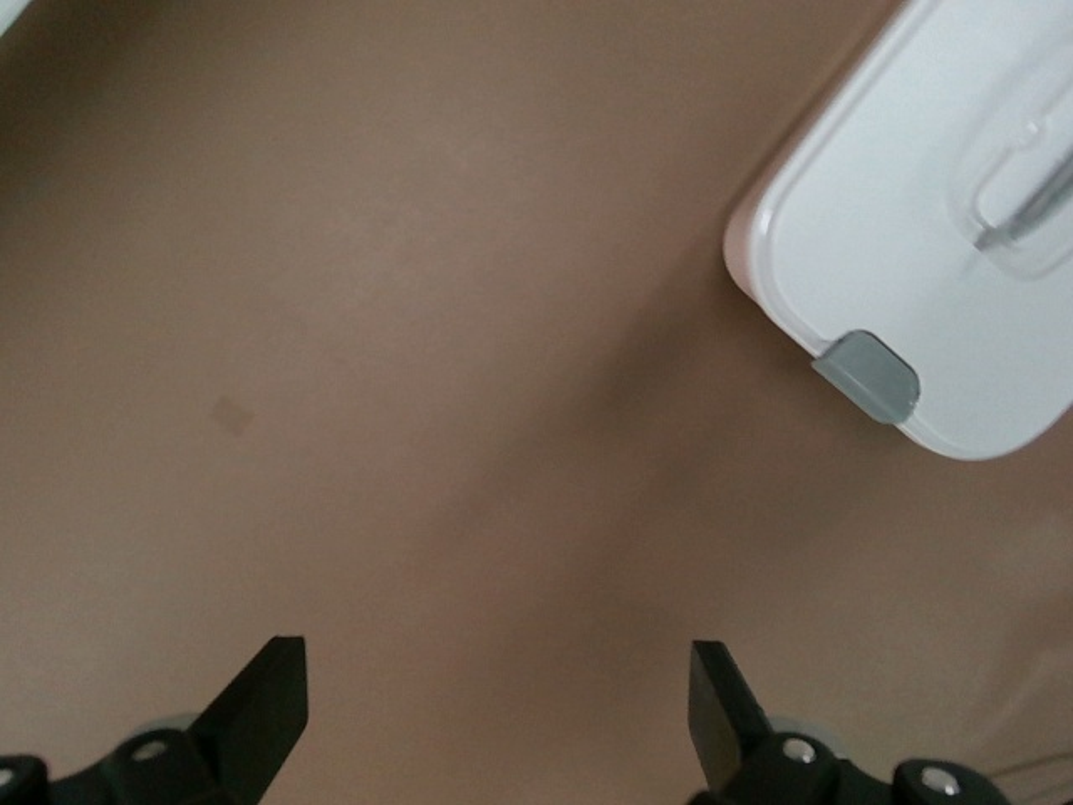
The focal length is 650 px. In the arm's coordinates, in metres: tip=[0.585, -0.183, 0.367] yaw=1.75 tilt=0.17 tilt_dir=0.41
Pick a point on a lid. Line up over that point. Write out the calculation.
Lid: pixel (902, 238)
Where the gripper would land: (509, 373)
Offset right in the image ≈ 0.223 m
Offset up in the image ≈ 0.099 m
Image right, in the arm's axes = (cos(yaw), sin(yaw)) = (cos(1.75), sin(1.75)) = (-0.178, 0.984)
Image up, in the arm's axes = (-sin(yaw), cos(yaw)) = (-0.984, -0.178)
Move = offset right × image right + offset up × image up = 0.223 × (-0.178, 0.984) + 0.099 × (-0.984, -0.178) = (-0.137, 0.202) m
Target = tip + move = (0.585, -0.183) + (-0.137, 0.202) = (0.448, 0.019) m
Length of the move = √((-0.137)² + 0.202²) = 0.244 m
Lined up to begin with (within 0.02 m)? 0.244 ≥ 0.02, so no
